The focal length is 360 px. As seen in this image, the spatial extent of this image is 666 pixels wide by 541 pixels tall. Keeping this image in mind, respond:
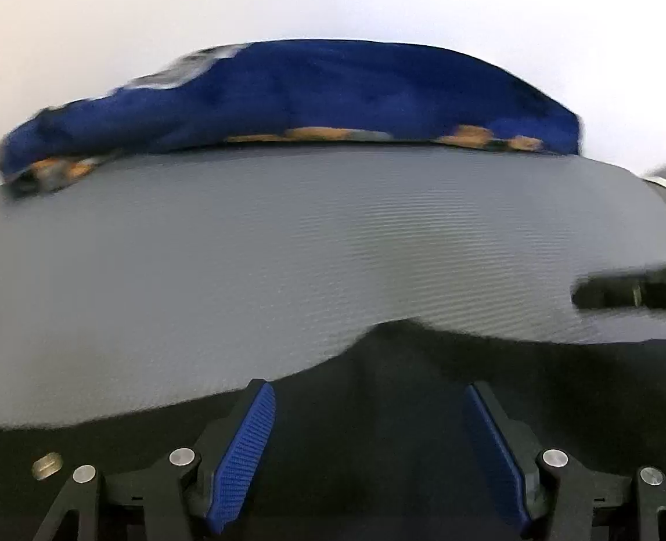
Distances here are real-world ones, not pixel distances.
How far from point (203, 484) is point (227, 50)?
380 millimetres

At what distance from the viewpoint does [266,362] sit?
204 millimetres

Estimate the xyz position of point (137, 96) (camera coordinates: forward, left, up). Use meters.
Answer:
(0.299, 0.204, 0.180)

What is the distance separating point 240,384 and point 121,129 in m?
0.297

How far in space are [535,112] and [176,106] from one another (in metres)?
0.446

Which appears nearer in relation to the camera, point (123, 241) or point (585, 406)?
point (585, 406)

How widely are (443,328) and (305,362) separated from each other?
9.3cm

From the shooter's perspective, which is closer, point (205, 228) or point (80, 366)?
point (80, 366)

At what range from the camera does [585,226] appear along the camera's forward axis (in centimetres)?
34.2

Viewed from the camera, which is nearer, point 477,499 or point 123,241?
point 477,499

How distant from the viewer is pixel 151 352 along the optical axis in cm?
20.0

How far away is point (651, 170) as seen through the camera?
2.064ft

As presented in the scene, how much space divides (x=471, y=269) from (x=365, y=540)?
0.700 feet

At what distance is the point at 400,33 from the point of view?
392mm

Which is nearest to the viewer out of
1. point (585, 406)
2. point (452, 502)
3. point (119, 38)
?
point (452, 502)

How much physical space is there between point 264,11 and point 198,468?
1.493 feet

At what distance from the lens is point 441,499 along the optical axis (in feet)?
0.479

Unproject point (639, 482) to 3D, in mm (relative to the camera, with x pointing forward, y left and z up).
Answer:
(48, -70, -49)

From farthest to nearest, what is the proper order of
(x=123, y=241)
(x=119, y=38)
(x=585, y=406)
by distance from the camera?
(x=119, y=38) → (x=123, y=241) → (x=585, y=406)

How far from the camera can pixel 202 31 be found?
34.3 centimetres

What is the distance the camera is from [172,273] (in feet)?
0.805

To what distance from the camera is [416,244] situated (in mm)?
287

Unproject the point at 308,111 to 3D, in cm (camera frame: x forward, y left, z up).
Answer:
(34.2, 2.7, 16.3)
